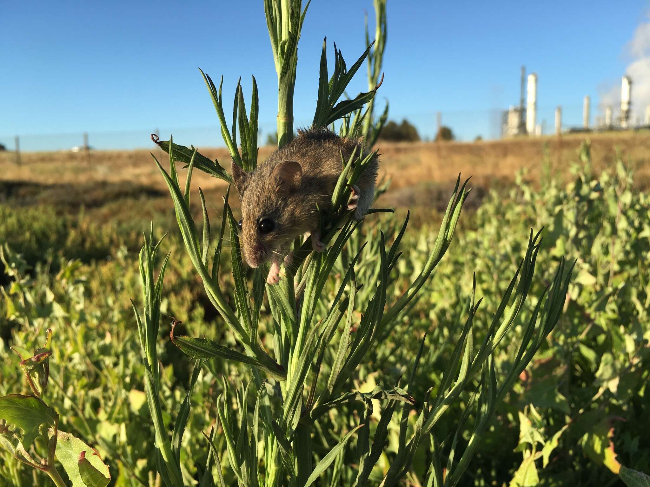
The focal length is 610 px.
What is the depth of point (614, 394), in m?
0.470
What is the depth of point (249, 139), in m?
0.279
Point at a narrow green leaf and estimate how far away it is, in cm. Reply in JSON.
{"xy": [223, 353], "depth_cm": 24.6}
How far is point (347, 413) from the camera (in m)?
0.500
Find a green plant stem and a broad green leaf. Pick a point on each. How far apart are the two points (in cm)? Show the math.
Green plant stem: at (285, 110), depth: about 27.9 cm
Broad green leaf: at (601, 445), depth: about 43.0 cm
Offset across the image: about 29.6 cm
Depth offset = 43.0 - 27.9 = 15.1 cm
Straight-line distance = sqrt(offset across the image^2 + depth offset^2) = sqrt(29.6^2 + 15.1^2) = 33.2 cm
